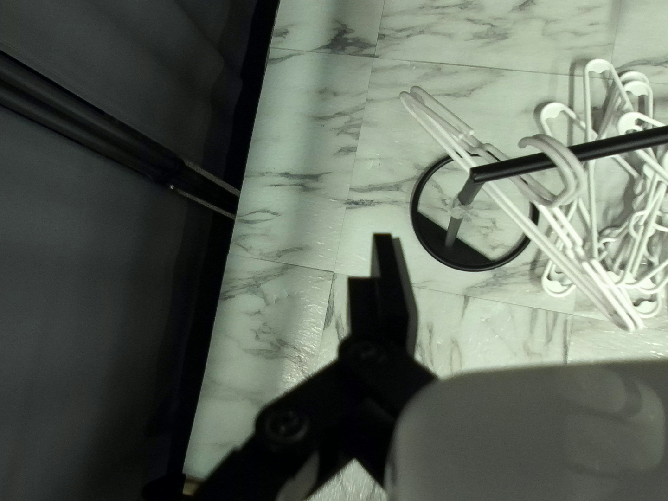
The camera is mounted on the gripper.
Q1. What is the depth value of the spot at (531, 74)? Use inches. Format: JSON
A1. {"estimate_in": 26.8}

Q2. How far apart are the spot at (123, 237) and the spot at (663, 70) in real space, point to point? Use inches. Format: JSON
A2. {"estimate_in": 28.6}

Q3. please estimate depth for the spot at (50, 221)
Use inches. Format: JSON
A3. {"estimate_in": 21.7}

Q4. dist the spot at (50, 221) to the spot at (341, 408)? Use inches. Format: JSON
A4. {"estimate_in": 21.6}

